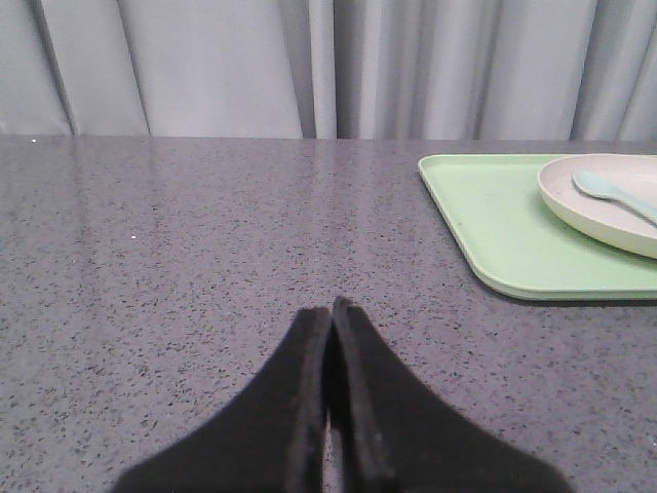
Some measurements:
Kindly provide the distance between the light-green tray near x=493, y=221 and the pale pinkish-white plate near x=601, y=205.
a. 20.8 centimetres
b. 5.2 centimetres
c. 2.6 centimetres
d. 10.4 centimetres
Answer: d. 10.4 centimetres
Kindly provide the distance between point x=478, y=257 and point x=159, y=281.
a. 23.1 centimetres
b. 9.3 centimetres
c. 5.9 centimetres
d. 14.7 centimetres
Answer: a. 23.1 centimetres
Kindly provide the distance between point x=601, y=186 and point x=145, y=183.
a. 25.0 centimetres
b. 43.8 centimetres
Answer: b. 43.8 centimetres
